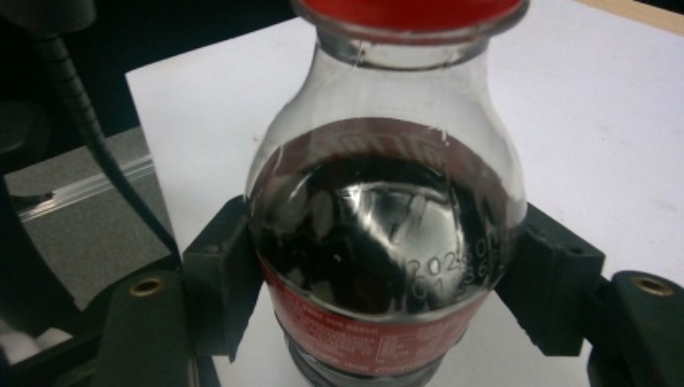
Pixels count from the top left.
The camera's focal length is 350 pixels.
Query: What's the camera's distance to pixel (650, 87), in cm?
Result: approximately 29.4 centimetres
Query: closer to camera: pixel (355, 207) or pixel (166, 99)?
Result: pixel (355, 207)
Query: Please report the distance between the lens and pixel (292, 165). (in cm)
Result: approximately 6.9 centimetres
Query: How far away from the viewer does pixel (399, 313) sit, in cm?
Result: approximately 6.6 centimetres
Query: Measure pixel (650, 87) to pixel (399, 313), straight line. (in cm)
Result: approximately 35.6 centimetres
Query: Tell me the distance from the camera to pixel (368, 336). (in cm)
Result: approximately 7.0 centimetres
